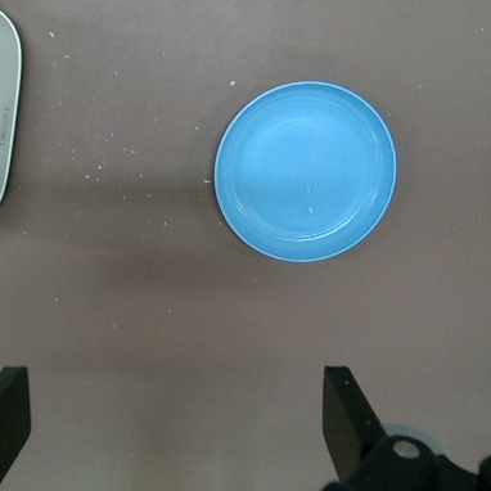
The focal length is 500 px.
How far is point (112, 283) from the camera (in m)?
0.580
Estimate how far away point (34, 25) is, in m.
0.517
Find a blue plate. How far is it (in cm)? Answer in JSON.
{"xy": [306, 160], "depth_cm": 55.1}
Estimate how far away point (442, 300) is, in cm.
60.2
